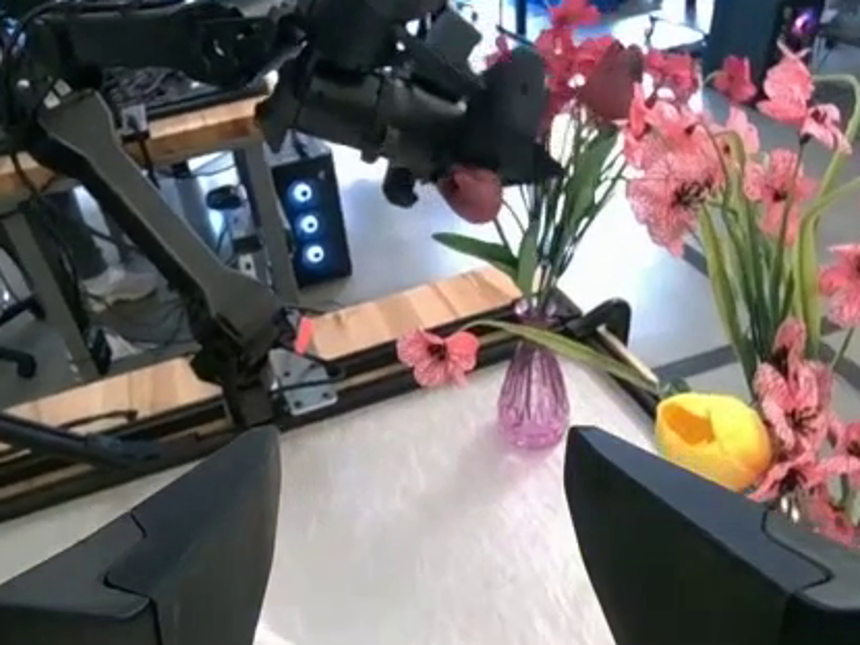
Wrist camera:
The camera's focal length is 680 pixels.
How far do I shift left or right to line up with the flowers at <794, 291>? Compared with the fingertips, the flowers at <794, 291> sit off to the side by 0.151 meters to the right.
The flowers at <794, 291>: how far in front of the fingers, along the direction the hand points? The fingertips would draw level with the flowers at <794, 291> after a forward move of 0.154 meters.
